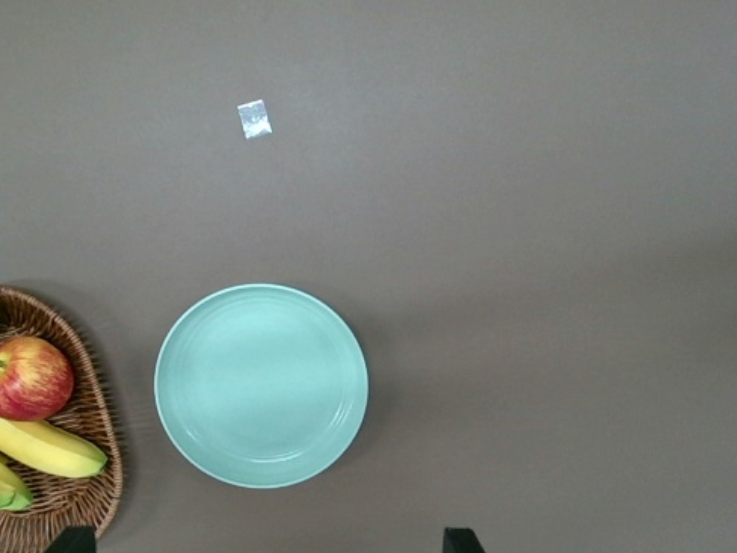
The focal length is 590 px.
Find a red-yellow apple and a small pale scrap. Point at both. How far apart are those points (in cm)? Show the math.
Red-yellow apple: pixel (26, 379), depth: about 48.7 cm
Small pale scrap: pixel (254, 117), depth: about 52.0 cm
Difference in the image plane: about 29.7 cm
Depth difference = 52.0 - 48.7 = 3.3 cm
Total distance = sqrt(difference in the image plane^2 + depth difference^2) = sqrt(29.7^2 + 3.3^2) = 29.9 cm
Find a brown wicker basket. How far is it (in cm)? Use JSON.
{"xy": [3, 538], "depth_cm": 56.8}
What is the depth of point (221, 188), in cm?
53.2
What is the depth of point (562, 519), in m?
0.60
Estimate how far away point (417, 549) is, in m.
0.60
